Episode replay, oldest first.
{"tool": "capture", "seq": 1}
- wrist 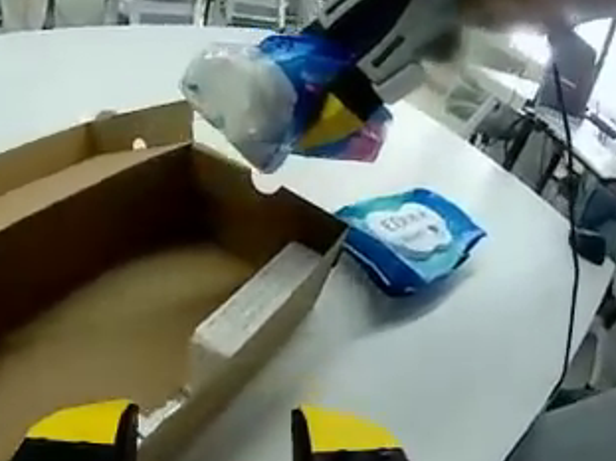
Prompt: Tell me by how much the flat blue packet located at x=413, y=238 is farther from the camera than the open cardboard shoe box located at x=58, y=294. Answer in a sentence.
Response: It's 141 mm deeper.

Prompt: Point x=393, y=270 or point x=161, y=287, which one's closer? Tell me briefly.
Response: Should be point x=161, y=287.

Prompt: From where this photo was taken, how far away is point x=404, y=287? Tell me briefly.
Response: About 373 mm from the camera.

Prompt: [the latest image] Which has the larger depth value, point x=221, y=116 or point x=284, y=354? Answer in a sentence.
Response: Point x=284, y=354 lies farther out.

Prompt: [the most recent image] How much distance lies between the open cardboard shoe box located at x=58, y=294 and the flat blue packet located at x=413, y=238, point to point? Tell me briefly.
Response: ~324 mm

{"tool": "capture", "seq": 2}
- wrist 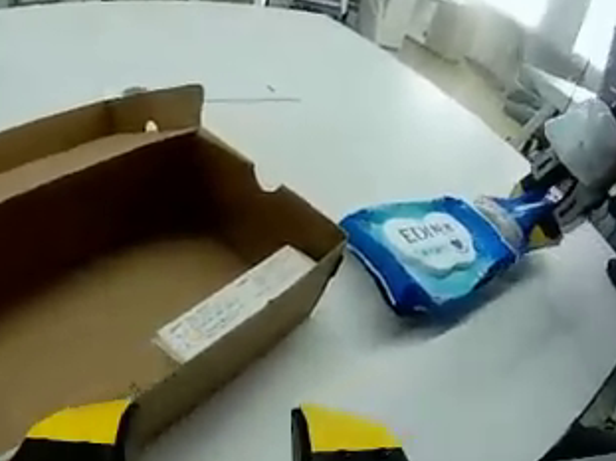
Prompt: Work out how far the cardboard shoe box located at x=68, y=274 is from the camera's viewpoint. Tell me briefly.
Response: Estimated at 281 mm.

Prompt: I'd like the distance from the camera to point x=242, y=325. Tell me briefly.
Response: About 218 mm.

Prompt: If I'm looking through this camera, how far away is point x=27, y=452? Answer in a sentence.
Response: I'd estimate 65 mm.

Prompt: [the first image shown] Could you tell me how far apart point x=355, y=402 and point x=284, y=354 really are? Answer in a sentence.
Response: I'd say 66 mm.

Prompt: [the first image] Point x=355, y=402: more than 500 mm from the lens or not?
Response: No

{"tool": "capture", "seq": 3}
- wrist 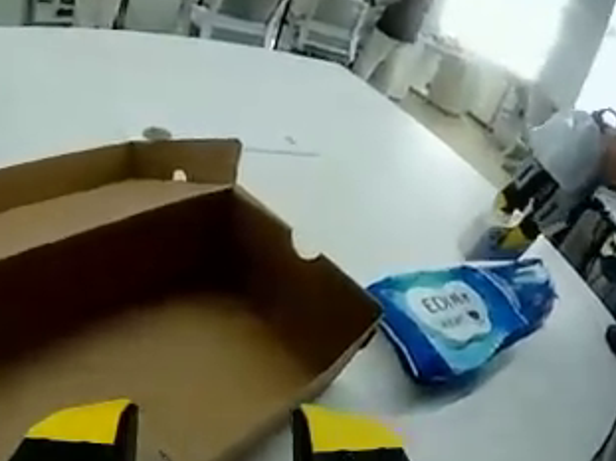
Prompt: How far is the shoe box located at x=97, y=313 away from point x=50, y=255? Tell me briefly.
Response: 79 mm or so.

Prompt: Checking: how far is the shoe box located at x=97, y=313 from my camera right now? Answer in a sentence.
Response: It's about 277 mm away.

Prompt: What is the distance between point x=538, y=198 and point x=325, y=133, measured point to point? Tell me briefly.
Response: Best guess: 389 mm.

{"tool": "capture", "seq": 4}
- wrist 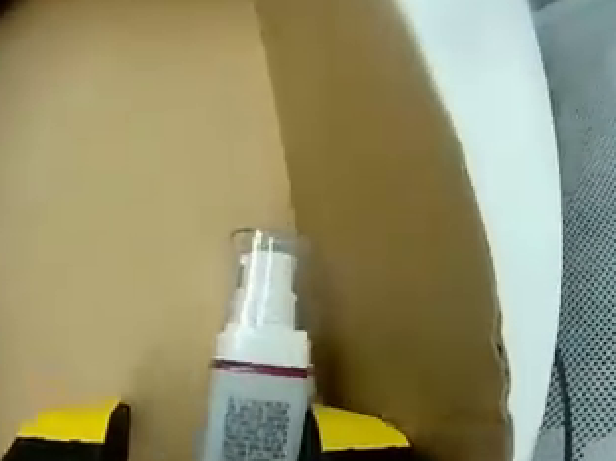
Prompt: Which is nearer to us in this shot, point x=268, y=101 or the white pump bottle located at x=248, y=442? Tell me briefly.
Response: Looks like the white pump bottle located at x=248, y=442.

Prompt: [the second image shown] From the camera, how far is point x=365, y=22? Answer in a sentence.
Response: The depth is 3101 mm.

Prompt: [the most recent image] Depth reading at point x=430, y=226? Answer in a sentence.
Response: That's 82 mm.

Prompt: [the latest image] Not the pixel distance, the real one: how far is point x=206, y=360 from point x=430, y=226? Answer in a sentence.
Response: That's roughly 86 mm.

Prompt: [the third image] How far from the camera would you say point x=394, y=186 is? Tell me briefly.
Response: Maybe 650 mm.

